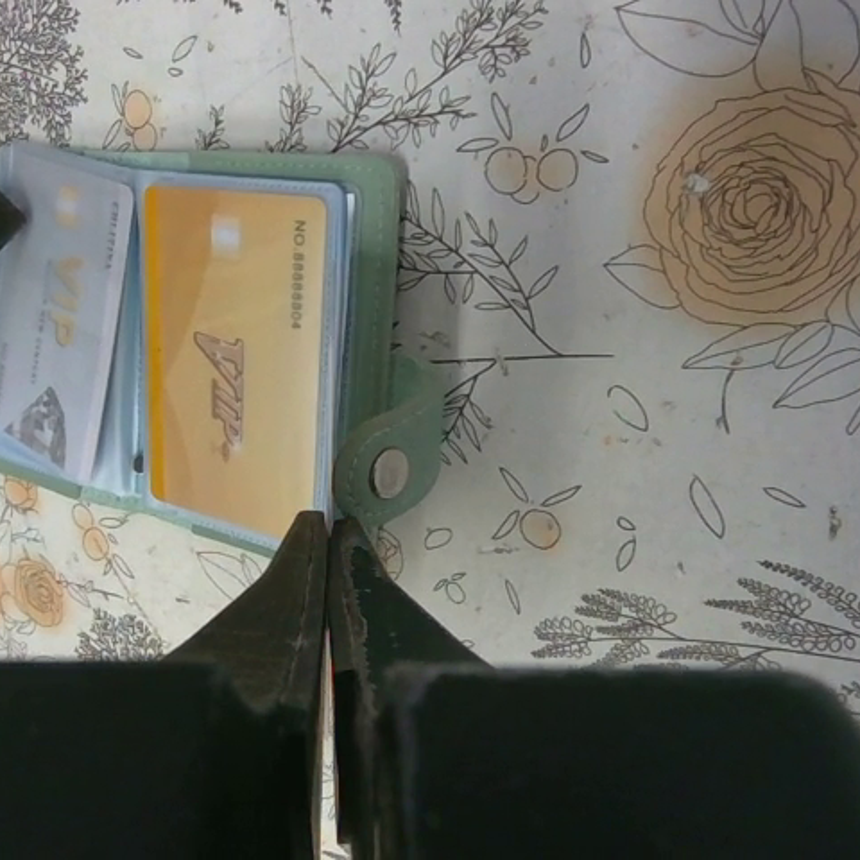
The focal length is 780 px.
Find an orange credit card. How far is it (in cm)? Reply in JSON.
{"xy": [235, 242], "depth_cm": 18.4}
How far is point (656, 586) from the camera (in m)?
0.162
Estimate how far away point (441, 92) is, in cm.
16.3
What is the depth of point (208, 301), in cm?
19.2
